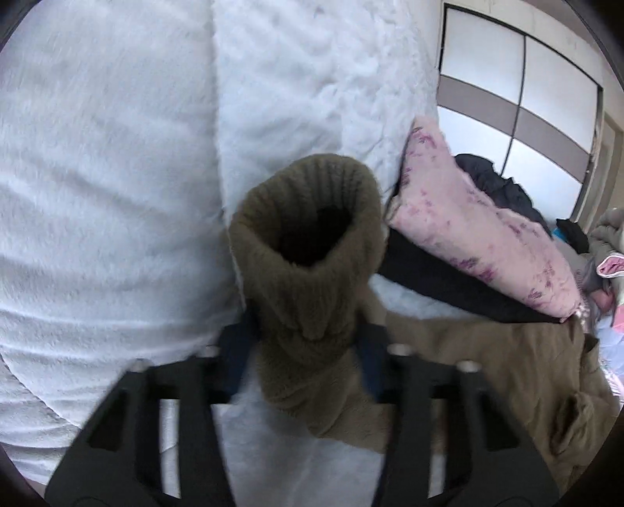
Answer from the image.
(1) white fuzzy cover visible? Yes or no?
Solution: Yes.
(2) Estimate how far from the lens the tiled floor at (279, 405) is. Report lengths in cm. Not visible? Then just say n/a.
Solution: n/a
